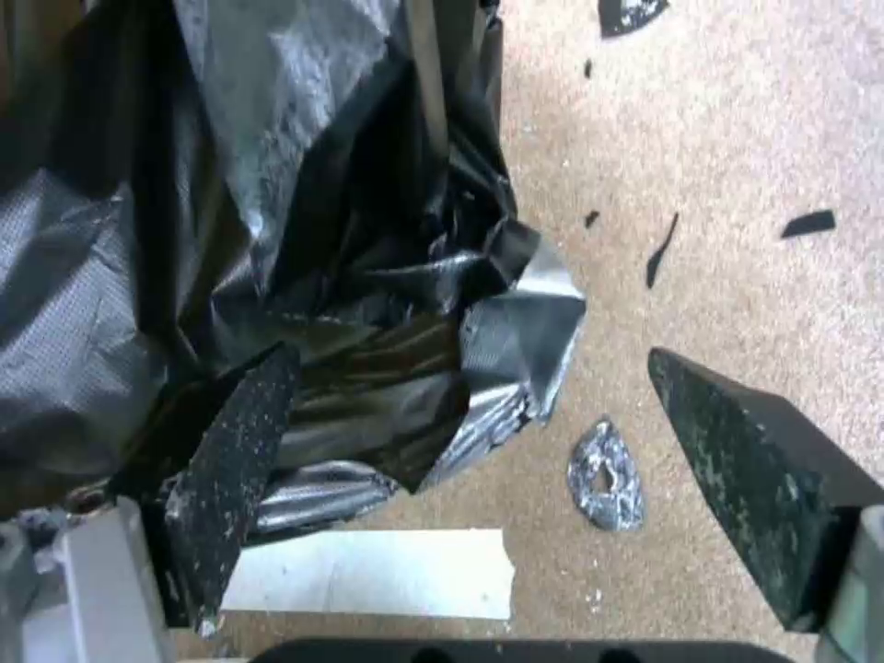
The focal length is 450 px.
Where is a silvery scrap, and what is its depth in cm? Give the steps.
Location: (606, 477)
Endpoints: (570, 493), (634, 466)
Size in pixels = √((634 - 570)² + (493 - 466)²) = 69 px
Real size ≈ 5.5 cm
Depth = focal length · real size / size in pixels = 450 · 5.5 / 69 = 35.9 cm
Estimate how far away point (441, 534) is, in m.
0.40
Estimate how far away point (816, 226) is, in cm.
36.1
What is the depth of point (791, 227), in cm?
36.6
